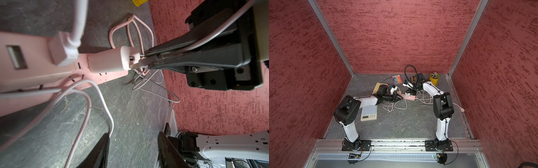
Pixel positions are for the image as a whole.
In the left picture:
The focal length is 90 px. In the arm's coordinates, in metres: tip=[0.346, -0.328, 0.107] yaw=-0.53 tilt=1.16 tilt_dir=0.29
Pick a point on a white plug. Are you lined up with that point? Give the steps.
White plug: at (134, 66)
Going straight down, the gripper lands at: (81, 127)
Offset right in the picture ≈ 0.000 m
Offset up in the picture ≈ 0.072 m
Picture right, in the arm's axes = (cos(yaw), sin(yaw)) = (cos(-0.53), sin(-0.53)) = (0.863, -0.506)
Picture up, in the arm's axes = (-sin(yaw), cos(yaw)) = (0.506, 0.863)
Move = offset right × picture right + offset up × picture up = 0.000 × (0.863, -0.506) + 0.072 × (0.506, 0.863) = (0.036, 0.062) m
Goal = tip + move = (0.346, -0.328) + (0.036, 0.062) = (0.382, -0.266) m
Length of the move = √(0.036² + 0.062²) = 0.072 m
Lined up (within 0.02 m)? 0.072 ≥ 0.02, so no
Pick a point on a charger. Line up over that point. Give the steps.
Charger: at (110, 62)
Going straight down, the gripper lands at: (81, 127)
Offset right in the picture ≈ -0.018 m (measured parallel to the ground, though from here the point appears right of the landing spot)
Offset up in the picture ≈ 0.075 m
Picture right, in the arm's axes = (cos(yaw), sin(yaw)) = (cos(-0.53), sin(-0.53)) = (0.863, -0.506)
Picture up, in the arm's axes = (-sin(yaw), cos(yaw)) = (0.506, 0.863)
Move = offset right × picture right + offset up × picture up = -0.018 × (0.863, -0.506) + 0.075 × (0.506, 0.863) = (0.022, 0.074) m
Goal = tip + move = (0.346, -0.328) + (0.022, 0.074) = (0.368, -0.254) m
Length of the move = √(0.022² + 0.074²) = 0.077 m
Lined up already (within 0.02 m)? 0.077 ≥ 0.02, so no
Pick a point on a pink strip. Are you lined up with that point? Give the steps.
Pink strip: at (104, 77)
Going straight down, the gripper lands at: (81, 127)
Offset right in the picture ≈ 0.010 m
Offset up in the picture ≈ 0.074 m
Picture right, in the arm's axes = (cos(yaw), sin(yaw)) = (cos(-0.53), sin(-0.53)) = (0.863, -0.506)
Picture up, in the arm's axes = (-sin(yaw), cos(yaw)) = (0.506, 0.863)
Move = offset right × picture right + offset up × picture up = 0.010 × (0.863, -0.506) + 0.074 × (0.506, 0.863) = (0.046, 0.059) m
Goal = tip + move = (0.346, -0.328) + (0.046, 0.059) = (0.392, -0.269) m
Length of the move = √(0.046² + 0.059²) = 0.075 m
Lined up (within 0.02 m)? 0.075 ≥ 0.02, so no
